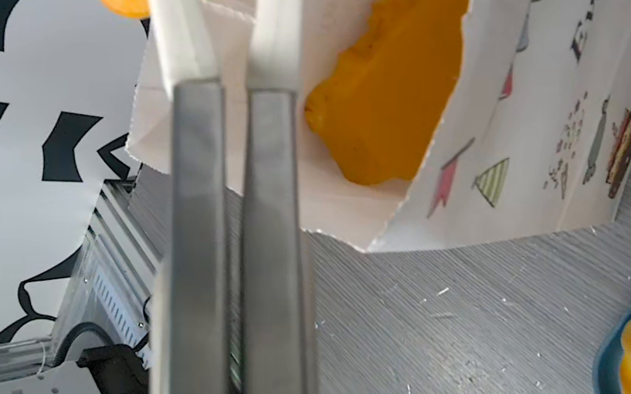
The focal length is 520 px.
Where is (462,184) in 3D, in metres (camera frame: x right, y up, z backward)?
(0.037, 0.004, -0.145)

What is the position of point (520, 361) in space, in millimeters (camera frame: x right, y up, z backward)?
(131, -99, -377)

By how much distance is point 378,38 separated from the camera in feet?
0.88

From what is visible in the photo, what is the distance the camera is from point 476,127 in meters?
0.14

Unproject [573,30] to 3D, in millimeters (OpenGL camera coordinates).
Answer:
(81, 51, -177)

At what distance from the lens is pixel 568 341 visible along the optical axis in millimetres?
359

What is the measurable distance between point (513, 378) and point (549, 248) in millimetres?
85

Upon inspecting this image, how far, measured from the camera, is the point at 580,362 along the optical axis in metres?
0.36

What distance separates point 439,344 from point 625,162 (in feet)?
0.56

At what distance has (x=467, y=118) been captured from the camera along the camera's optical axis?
0.436ft

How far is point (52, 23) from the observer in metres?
0.55

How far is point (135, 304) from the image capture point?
2.159 feet

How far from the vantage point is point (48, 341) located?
2.660 feet

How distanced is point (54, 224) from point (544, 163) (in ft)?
2.23

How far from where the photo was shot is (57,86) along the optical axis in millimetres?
595
